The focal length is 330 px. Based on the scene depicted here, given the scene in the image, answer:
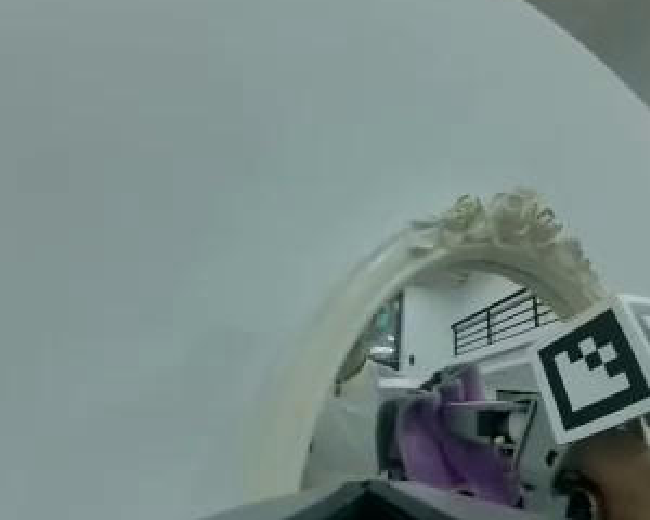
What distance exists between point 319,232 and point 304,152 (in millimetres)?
101

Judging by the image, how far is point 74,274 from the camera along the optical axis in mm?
265

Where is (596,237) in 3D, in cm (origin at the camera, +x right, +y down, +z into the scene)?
(41.0, -5.3, 41.3)

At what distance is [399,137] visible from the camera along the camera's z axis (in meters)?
0.40

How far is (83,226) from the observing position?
0.28 metres

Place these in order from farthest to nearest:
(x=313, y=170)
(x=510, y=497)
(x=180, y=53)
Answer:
(x=180, y=53), (x=313, y=170), (x=510, y=497)

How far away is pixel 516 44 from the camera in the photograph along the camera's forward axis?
669mm

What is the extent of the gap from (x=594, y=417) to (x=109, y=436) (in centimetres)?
33.1

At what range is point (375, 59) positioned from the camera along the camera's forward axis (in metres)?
0.47

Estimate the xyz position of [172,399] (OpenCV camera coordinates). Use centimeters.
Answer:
(-12.5, 10.8, 23.7)

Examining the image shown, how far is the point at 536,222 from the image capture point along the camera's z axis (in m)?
0.35

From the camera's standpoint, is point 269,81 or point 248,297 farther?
point 269,81

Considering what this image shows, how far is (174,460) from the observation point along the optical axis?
0.709ft

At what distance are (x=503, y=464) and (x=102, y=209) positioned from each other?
43.0 centimetres

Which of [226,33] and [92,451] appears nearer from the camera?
[92,451]

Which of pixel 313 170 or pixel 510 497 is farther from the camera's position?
pixel 313 170

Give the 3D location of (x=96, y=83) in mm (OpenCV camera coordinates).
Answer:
(-290, -236, 369)

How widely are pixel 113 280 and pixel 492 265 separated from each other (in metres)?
0.40

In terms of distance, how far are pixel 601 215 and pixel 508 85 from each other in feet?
0.95

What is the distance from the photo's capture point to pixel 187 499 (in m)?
0.20

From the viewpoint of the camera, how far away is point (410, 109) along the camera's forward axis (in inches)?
16.99

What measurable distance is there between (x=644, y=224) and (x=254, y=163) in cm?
69.9

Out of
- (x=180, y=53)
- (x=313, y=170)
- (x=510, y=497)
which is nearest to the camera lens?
(x=510, y=497)
